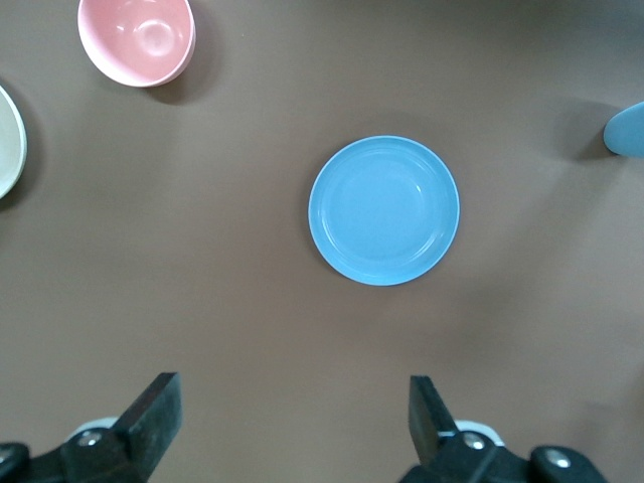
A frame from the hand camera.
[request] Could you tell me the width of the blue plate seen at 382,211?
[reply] 20.2cm
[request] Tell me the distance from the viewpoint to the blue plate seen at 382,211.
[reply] 53.3cm
